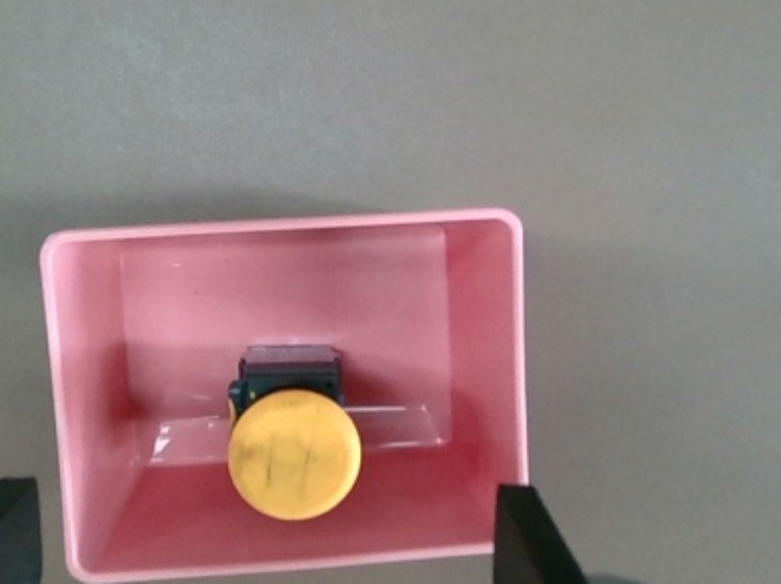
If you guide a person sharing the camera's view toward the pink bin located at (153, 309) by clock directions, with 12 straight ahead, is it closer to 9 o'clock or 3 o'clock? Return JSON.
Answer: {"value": "9 o'clock"}
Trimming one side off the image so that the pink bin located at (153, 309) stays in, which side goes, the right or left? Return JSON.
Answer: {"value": "right"}
